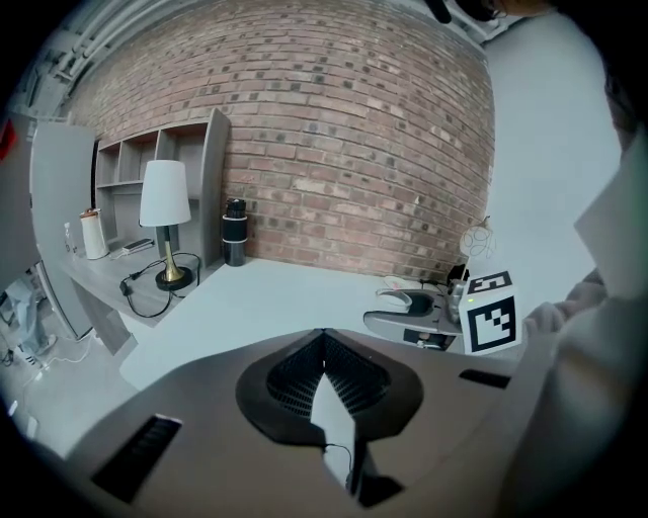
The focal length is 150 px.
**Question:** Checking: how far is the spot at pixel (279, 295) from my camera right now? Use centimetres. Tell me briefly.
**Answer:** The distance between the lens and the spot at pixel (279, 295) is 46.0cm.

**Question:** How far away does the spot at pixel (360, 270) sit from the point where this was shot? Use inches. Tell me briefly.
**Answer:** In this image, the depth of the spot at pixel (360, 270) is roughly 28.4in.

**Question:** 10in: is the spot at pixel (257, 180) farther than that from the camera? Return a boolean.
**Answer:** true

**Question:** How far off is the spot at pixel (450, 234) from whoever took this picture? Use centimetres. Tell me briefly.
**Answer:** The z-distance from the camera to the spot at pixel (450, 234) is 67.6cm.

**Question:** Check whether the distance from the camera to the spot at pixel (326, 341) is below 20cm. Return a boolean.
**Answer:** true

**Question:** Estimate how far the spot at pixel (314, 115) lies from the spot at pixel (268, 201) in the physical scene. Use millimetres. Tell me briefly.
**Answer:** The estimated distance from the spot at pixel (314, 115) to the spot at pixel (268, 201) is 391mm.

